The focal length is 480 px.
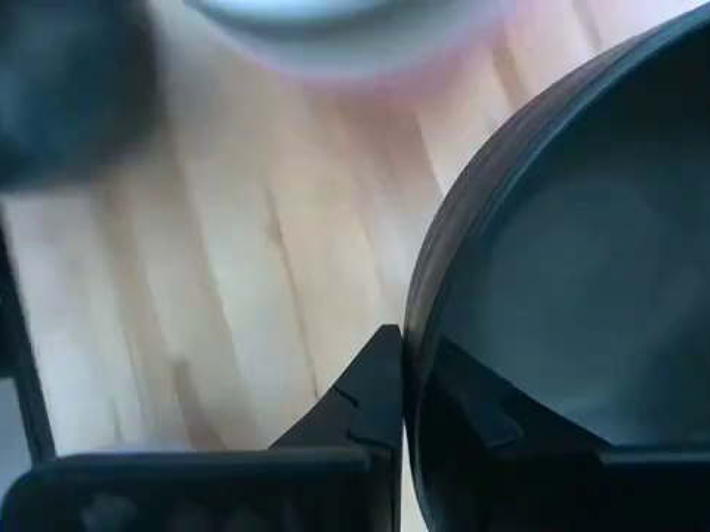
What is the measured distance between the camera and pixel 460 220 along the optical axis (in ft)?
0.282

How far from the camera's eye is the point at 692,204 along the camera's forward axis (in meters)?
0.139

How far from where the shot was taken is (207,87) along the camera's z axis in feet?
0.914

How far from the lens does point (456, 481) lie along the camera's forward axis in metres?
0.073

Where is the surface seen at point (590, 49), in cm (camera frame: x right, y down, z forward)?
(11.0, -10.1, 21.8)

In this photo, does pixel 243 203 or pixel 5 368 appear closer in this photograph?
pixel 243 203

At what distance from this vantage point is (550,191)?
133mm

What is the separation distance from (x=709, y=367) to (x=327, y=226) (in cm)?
17.4

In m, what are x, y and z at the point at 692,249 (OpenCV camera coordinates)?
(0.105, -0.005, 0.144)

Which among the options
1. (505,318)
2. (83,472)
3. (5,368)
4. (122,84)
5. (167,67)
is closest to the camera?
(83,472)

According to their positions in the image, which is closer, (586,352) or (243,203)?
(586,352)

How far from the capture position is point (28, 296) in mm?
312

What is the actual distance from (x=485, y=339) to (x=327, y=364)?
0.128 m

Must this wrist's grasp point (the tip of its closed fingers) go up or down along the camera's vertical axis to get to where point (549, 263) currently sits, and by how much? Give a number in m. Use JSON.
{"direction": "up", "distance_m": 0.019}

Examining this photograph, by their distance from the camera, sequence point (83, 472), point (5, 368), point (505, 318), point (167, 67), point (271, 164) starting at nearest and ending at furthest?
point (83, 472) < point (505, 318) < point (271, 164) < point (167, 67) < point (5, 368)

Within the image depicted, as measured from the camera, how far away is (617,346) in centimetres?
15.2

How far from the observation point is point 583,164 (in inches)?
5.18

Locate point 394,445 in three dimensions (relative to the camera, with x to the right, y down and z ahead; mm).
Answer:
(5, 22, 60)

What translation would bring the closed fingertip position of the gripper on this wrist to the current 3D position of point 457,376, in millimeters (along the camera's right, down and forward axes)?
(3, 0, -30)

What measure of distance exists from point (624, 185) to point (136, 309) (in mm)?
262

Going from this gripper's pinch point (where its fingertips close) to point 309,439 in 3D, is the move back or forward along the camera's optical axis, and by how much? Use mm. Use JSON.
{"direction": "back", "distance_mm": 49}

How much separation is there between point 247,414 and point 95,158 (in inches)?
5.94

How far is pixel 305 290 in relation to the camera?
0.843 ft

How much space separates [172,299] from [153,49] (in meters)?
0.133

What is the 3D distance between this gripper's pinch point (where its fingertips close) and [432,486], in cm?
3.2

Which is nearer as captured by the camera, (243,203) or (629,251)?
(629,251)

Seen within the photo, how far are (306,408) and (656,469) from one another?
234 millimetres
